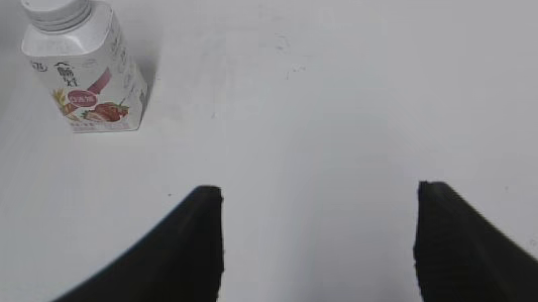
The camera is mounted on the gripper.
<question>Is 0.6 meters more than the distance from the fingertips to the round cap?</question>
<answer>yes</answer>
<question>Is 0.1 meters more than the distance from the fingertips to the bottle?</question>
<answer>no</answer>
